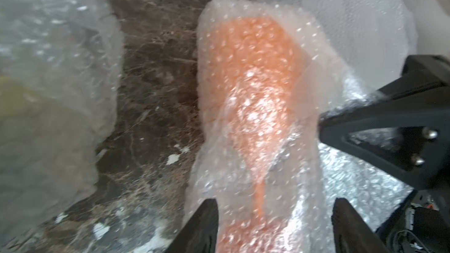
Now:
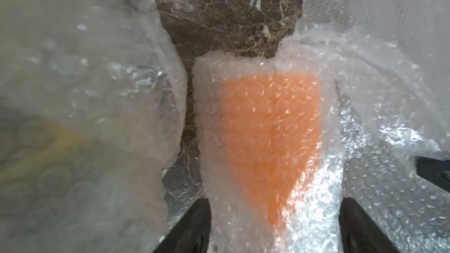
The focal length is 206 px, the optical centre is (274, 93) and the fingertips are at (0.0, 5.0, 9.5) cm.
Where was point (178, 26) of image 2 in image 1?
[122, 1]
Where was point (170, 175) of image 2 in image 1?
[110, 156]
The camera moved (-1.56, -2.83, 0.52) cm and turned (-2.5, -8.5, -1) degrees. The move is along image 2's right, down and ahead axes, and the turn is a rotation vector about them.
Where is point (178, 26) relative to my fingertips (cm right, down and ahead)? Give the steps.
In image 1: (122, 1)
Lens distortion: small
With the camera's turn undone = (122, 1) rotated by (2.5, 8.5, 1) degrees = (164, -3)
Shift in y = -3 − 26 = -29 px
Pixels from centre = -3 − 93 = -96 px
Depth = (focal length × move down − pixels from centre × move ahead) / shift = (206 × (-2.83) − (-96) × 0.52) / (-29) = (-582.98 − (-49.92)) / (-29) = -533.06 / (-29) = 18.4 cm
Right of the camera ≈ -8.6 cm
Down from the camera ≈ -5.6 cm
From the fingertips = (right, down, depth) − fingertips = (-8.6, -5.6, 18.4) − (0.0, 5.0, 9.5) = (-8.6, -10.6, 8.9) cm
Between the fingers? no
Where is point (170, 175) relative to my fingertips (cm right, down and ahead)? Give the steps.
In image 1: (110, 156)
Lens distortion: small
With the camera's turn undone = (110, 156) rotated by (2.5, 8.5, 1) degrees = (156, 138)
Shift in y = 138 − 175 = -37 px
Pixels from centre = 138 − 93 = 45 px
Depth = (focal length × move down − pixels from centre × move ahead) / shift = (206 × (-2.83) − 45 × 0.52) / (-37) = (-582.98 − 23.4) / (-37) = -606.38 / (-37) = 16.4 cm
Right of the camera ≈ -8.3 cm
Down from the camera ≈ 6.1 cm
From the fingertips = (right, down, depth) − fingertips = (-8.3, 6.1, 16.4) − (0.0, 5.0, 9.5) = (-8.3, 1.1, 6.9) cm
Between the fingers? no
